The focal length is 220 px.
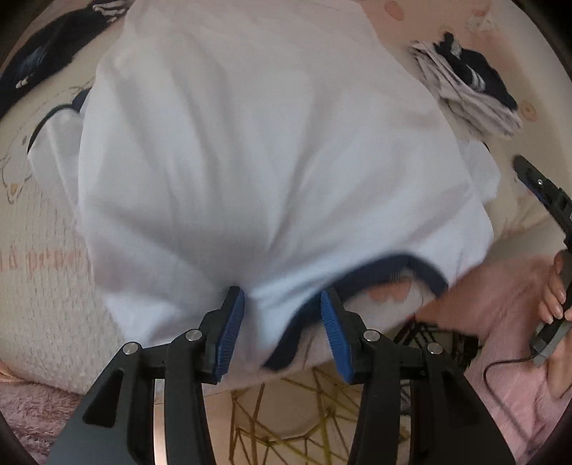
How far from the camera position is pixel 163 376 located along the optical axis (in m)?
0.06

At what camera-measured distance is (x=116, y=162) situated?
0.11 m

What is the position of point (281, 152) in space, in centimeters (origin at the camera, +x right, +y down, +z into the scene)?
(-0.3, -6.0, 14.5)

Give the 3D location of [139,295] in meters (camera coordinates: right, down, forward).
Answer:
(-0.091, 0.036, 0.112)

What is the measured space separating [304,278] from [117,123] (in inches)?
7.27

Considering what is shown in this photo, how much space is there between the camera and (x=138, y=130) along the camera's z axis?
119 mm

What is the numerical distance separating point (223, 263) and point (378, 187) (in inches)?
5.14

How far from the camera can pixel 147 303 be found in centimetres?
11.2

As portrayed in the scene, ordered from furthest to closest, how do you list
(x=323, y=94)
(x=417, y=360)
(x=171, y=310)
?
(x=323, y=94)
(x=171, y=310)
(x=417, y=360)

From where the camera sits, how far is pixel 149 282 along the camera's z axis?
115mm

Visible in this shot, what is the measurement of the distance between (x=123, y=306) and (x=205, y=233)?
74 mm

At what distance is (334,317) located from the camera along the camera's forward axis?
97 mm

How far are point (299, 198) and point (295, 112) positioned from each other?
7.1cm

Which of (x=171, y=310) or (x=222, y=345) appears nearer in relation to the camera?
(x=222, y=345)

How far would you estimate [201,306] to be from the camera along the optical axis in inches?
4.78

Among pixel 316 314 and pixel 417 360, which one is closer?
pixel 417 360

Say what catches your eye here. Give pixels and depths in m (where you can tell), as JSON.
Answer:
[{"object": "white shirt", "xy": [250, 150], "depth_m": 0.141}, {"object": "navy collar", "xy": [393, 264], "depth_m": 0.155}, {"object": "bed", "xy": [43, 222]}]

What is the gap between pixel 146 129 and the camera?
0.397ft
